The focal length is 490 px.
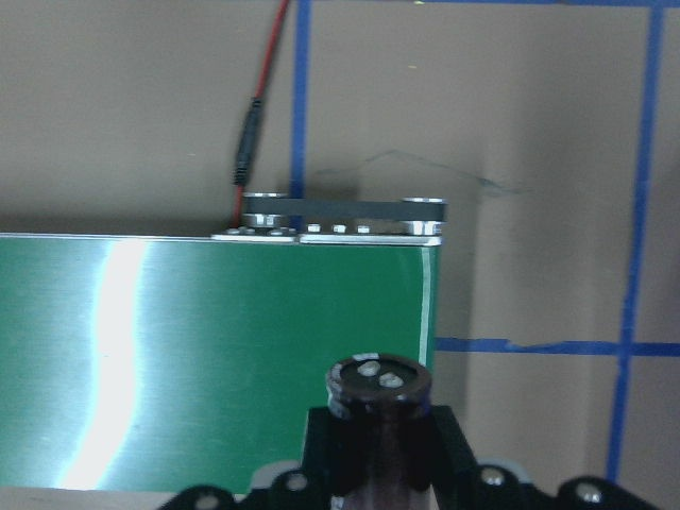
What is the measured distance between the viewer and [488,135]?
334 mm

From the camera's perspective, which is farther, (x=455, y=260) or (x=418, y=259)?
(x=455, y=260)

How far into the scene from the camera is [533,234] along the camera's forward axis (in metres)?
0.341

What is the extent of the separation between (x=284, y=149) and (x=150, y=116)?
0.095 metres

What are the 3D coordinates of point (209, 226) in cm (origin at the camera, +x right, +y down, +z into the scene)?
(-9.5, -1.8, 34.3)

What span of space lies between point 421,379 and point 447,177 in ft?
0.722

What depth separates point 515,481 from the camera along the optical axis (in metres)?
0.111

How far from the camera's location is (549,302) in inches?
13.59

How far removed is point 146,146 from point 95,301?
11.5cm

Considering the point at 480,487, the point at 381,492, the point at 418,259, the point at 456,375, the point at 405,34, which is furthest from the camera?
the point at 456,375

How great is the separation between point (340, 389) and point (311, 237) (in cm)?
14.8

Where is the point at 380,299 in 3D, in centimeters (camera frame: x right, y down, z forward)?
(2.0, 2.7, 28.1)

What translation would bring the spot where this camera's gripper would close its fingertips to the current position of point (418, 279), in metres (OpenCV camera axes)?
(0.030, -0.044, 0.119)

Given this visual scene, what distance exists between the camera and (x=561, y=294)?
345mm

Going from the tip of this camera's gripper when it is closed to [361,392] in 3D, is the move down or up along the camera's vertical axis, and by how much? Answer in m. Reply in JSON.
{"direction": "up", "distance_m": 0.021}

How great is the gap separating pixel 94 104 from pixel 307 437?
0.300 meters

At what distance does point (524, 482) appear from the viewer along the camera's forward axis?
4.46 inches

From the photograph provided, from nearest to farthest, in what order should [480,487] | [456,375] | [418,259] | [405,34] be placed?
[480,487] → [418,259] → [405,34] → [456,375]

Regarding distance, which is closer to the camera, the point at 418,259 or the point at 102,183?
the point at 418,259

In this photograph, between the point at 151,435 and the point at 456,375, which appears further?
the point at 456,375

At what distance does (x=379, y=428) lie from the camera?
133mm

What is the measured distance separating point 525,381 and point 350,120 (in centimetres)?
22.2

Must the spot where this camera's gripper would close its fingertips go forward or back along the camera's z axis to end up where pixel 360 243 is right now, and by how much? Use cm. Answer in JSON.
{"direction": "forward", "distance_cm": 11.7}

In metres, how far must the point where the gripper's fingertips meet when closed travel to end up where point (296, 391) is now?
0.136

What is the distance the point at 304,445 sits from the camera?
0.133 m

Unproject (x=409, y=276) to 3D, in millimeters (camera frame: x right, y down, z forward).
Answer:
(36, 14, 278)

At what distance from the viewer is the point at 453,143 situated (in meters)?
0.335
